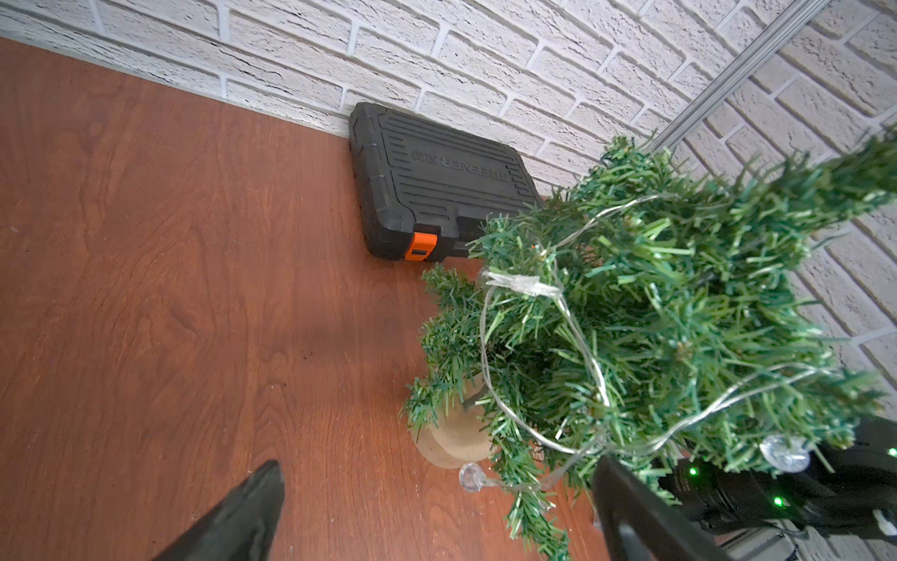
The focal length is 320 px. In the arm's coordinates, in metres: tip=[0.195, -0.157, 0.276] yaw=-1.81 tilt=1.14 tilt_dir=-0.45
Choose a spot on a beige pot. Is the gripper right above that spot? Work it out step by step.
Beige pot: at (454, 445)
Where the gripper would land: (319, 511)
Error right in the image ≈ 0.116 m
Error up in the image ≈ 0.053 m
Image right, in the arm's axes = (cos(yaw), sin(yaw)) = (cos(-1.81), sin(-1.81)) = (-0.237, -0.972)
Image up, in the arm's axes = (-sin(yaw), cos(yaw)) = (0.972, -0.237)
Move = error right · image right + error up · image up = 0.116 · (-0.237, -0.972) + 0.053 · (0.972, -0.237) = (0.024, -0.125) m
New position = tip + move = (0.195, -0.157) + (0.024, -0.125) = (0.219, -0.282) m
Length of the move = √(0.024² + (-0.125)²) = 0.127 m
Lined up (within 0.02 m)? 0.127 ≥ 0.02, so no
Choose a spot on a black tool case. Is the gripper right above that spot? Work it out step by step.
Black tool case: at (437, 184)
Where the gripper would land: (319, 511)
Error right in the image ≈ 0.081 m
Error up in the image ≈ 0.399 m
Image right, in the arm's axes = (cos(yaw), sin(yaw)) = (cos(-1.81), sin(-1.81)) = (-0.237, -0.972)
Image up, in the arm's axes = (-sin(yaw), cos(yaw)) = (0.972, -0.237)
Move = error right · image right + error up · image up = 0.081 · (-0.237, -0.972) + 0.399 · (0.972, -0.237) = (0.369, -0.173) m
New position = tip + move = (0.195, -0.157) + (0.369, -0.173) = (0.564, -0.330) m
Length of the move = √(0.369² + (-0.173)²) = 0.408 m
Lined up (within 0.02 m)? 0.408 ≥ 0.02, so no
